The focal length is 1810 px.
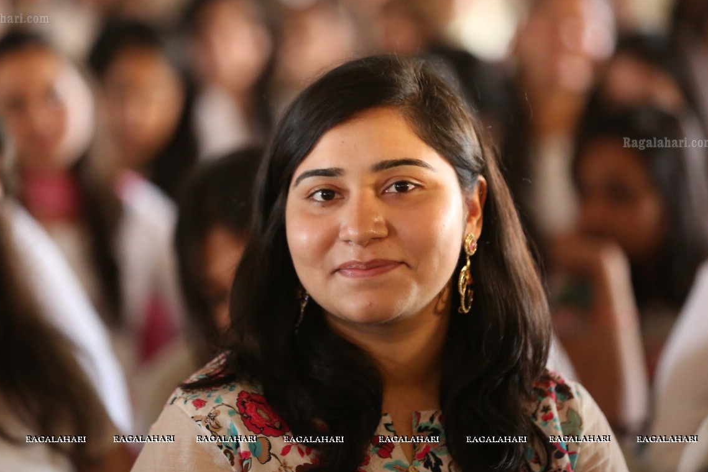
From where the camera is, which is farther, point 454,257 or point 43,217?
point 43,217

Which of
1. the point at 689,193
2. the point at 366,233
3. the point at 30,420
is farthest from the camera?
the point at 689,193

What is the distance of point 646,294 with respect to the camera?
14.9 ft

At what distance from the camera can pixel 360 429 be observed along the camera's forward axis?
7.90 feet

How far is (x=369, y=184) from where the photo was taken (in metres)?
2.38

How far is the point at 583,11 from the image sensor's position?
649cm

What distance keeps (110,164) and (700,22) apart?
265 cm

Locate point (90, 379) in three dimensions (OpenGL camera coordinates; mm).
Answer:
(-472, -257, -3263)

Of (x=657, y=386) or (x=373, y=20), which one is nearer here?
(x=657, y=386)

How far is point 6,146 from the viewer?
3111 millimetres

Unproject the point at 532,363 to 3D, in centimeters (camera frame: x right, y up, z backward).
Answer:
(26, -19, -266)

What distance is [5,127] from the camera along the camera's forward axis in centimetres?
320

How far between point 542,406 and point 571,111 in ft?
11.9

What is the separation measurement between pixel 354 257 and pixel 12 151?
40.7 inches

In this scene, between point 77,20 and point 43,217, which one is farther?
point 77,20

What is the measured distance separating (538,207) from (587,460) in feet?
9.61

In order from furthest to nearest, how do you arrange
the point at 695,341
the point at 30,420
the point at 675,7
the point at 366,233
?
the point at 675,7
the point at 695,341
the point at 30,420
the point at 366,233

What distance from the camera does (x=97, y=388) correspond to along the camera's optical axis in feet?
10.8

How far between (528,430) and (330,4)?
7.24 meters

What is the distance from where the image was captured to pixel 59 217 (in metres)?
4.94

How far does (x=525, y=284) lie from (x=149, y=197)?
9.34 feet

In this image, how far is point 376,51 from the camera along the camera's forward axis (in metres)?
2.97

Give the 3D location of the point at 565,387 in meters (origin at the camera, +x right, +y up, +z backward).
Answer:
(0.31, -0.23, -2.69)
